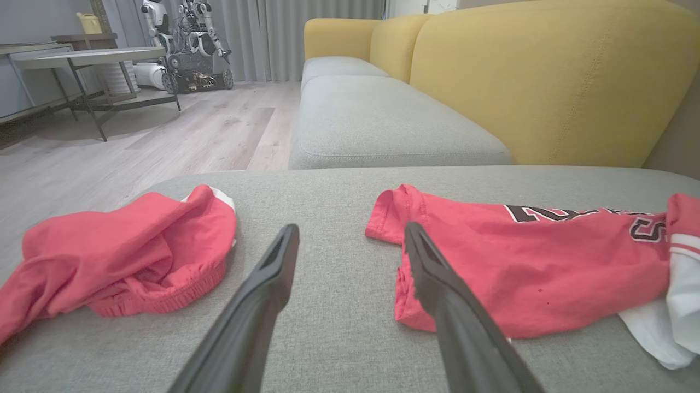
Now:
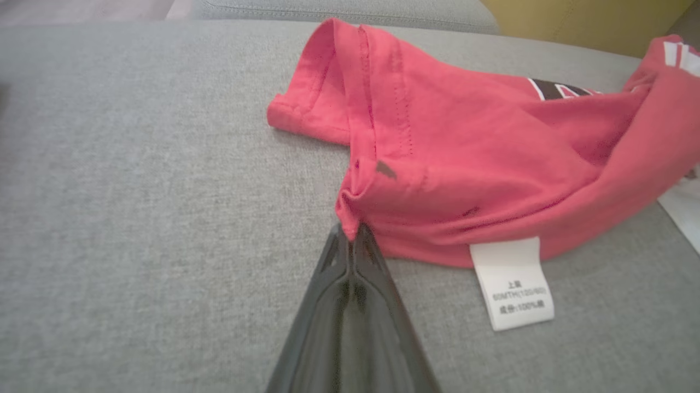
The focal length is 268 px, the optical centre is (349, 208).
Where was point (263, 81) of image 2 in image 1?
[357, 211]
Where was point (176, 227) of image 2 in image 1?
[332, 278]
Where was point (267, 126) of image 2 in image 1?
[363, 235]
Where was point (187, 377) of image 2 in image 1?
[346, 331]
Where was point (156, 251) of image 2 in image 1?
[326, 287]
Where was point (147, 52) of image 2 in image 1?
[296, 195]
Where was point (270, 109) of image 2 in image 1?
[366, 229]
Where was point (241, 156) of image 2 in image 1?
[353, 249]
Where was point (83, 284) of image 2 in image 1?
[301, 297]
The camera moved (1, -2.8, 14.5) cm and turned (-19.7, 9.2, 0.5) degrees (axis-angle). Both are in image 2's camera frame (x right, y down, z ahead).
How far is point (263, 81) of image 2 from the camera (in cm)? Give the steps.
In image 1: (357, 211)
Lens distortion: small
With the camera's turn undone = (357, 211) rotated by (19.7, -9.2, -0.5) degrees = (312, 115)
Shift in x = 312 − 263 = 49 px
Pixels from centre = 312 − 349 = -37 px
Depth = (focal length × move right − pixels from centre × move ahead) / shift = (268 × 1 − (-37) × 14.5) / 49 = (268 − (-536.5)) / 49 = 804.5 / 49 = 16.4 cm
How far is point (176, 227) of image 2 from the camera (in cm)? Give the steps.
In image 1: (332, 278)
Lens distortion: small
With the camera's turn undone = (332, 278) rotated by (19.7, -9.2, -0.5) degrees = (289, 185)
Shift in x = 289 − 176 = 113 px
Pixels from centre = 289 − 349 = -60 px
Depth = (focal length × move right − pixels from centre × move ahead) / shift = (268 × 1 − (-60) × 14.5) / 113 = (268 − (-870)) / 113 = 1138 / 113 = 10.1 cm
